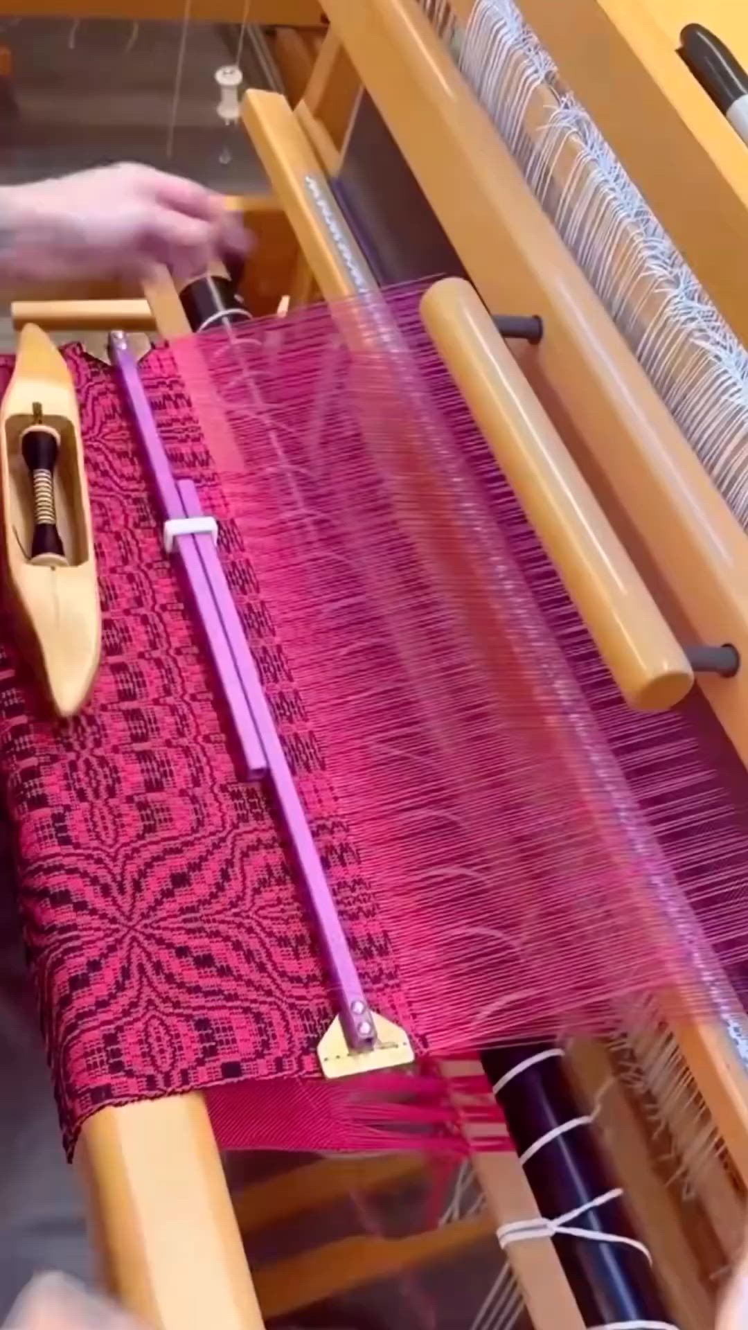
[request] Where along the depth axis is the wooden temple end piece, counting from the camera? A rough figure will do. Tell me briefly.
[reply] Roughly 1.1m from the viewpoint.
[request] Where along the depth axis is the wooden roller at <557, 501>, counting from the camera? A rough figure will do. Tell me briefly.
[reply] Roughly 1.1m from the viewpoint.
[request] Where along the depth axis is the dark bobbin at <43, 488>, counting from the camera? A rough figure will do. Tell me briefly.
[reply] Roughly 1.4m from the viewpoint.
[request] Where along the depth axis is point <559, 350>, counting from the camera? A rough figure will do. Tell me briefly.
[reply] Roughly 1.2m from the viewpoint.
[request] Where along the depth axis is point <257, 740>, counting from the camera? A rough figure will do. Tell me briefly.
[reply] Roughly 1.3m from the viewpoint.
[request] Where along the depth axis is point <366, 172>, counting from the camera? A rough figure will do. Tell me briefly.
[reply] Roughly 1.5m from the viewpoint.
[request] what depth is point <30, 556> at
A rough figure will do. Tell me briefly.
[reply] Point <30, 556> sits about 1.3m away.
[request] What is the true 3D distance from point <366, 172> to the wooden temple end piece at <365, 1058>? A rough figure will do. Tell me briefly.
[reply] ~0.7m
